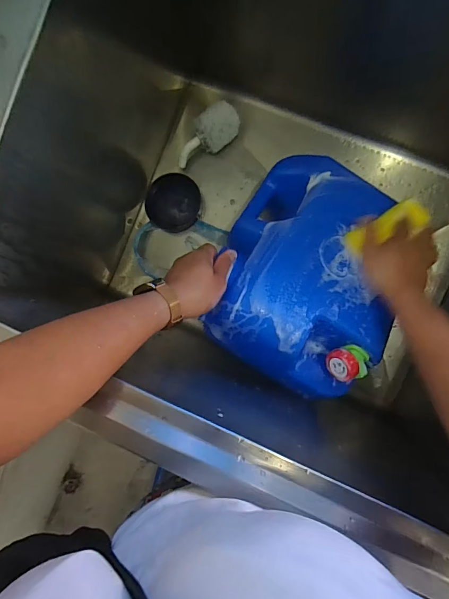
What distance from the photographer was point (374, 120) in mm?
870

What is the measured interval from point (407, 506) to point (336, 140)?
0.673m

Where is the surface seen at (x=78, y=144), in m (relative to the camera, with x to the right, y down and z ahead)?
(-0.246, -0.261, 0.611)

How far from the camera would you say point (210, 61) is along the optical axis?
28.82 inches

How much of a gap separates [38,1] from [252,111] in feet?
1.366

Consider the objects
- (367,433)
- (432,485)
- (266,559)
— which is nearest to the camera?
(266,559)

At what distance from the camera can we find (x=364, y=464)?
700 mm

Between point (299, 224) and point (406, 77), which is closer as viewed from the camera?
point (299, 224)

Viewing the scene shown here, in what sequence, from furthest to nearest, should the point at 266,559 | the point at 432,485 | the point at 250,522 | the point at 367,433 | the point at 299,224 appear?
the point at 367,433, the point at 432,485, the point at 299,224, the point at 250,522, the point at 266,559

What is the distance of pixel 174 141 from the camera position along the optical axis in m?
0.731

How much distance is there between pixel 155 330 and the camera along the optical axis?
1.200ft

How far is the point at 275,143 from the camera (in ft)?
2.252

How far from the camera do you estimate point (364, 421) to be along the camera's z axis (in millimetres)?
707

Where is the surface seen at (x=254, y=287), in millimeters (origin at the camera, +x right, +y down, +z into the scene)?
(36, -14, 432)

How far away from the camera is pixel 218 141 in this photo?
66.4 centimetres

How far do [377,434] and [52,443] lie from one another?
816 millimetres

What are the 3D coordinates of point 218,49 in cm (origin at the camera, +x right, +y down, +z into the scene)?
(-1.1, -49.8, 72.5)

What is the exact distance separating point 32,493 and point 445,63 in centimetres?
138.7

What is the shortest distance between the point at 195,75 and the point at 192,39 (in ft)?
0.195

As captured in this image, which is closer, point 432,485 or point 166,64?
point 432,485

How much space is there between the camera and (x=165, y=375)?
782mm

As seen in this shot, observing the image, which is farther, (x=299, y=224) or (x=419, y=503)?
(x=419, y=503)

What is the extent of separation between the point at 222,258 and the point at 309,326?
0.438 ft
